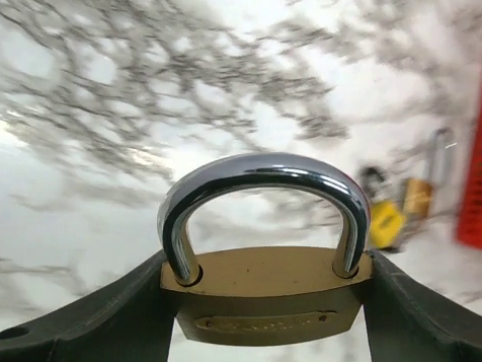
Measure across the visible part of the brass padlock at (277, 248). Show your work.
True span ≈ 5.6 cm
Edges: (165, 253), (364, 245)
Span in pixels = √((364 − 165)² + (253 − 245)²) = 199 px
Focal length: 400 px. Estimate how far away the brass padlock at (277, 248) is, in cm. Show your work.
Depth = focal length × true span / span in pixels = 400 × 5.6 / 199 = 11.3 cm
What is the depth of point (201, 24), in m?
0.328
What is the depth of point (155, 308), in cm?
11.3
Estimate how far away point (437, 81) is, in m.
0.528
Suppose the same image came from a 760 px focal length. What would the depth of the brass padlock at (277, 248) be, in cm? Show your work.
Depth = focal length × true span / span in pixels = 760 × 5.6 / 199 = 21.4 cm
